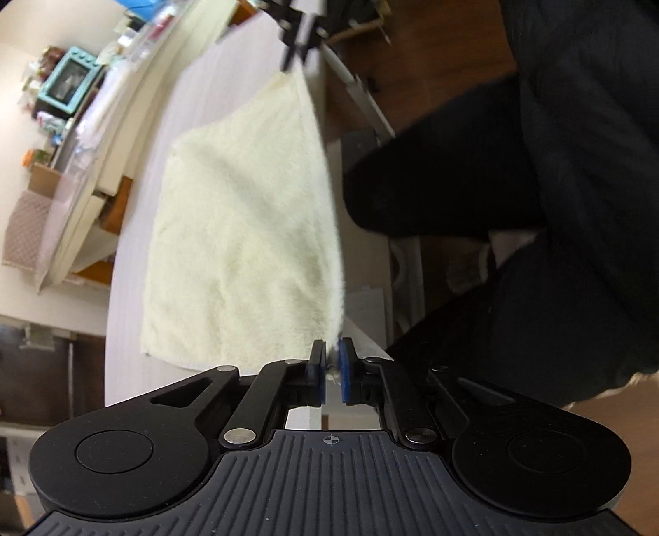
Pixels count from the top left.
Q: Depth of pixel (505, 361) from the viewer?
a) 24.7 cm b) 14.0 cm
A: a)
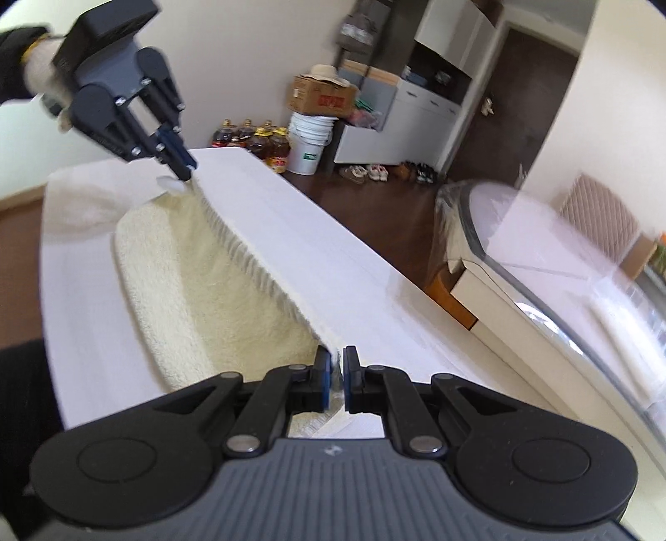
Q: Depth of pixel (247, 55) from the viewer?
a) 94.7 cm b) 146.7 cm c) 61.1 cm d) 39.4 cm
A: b)
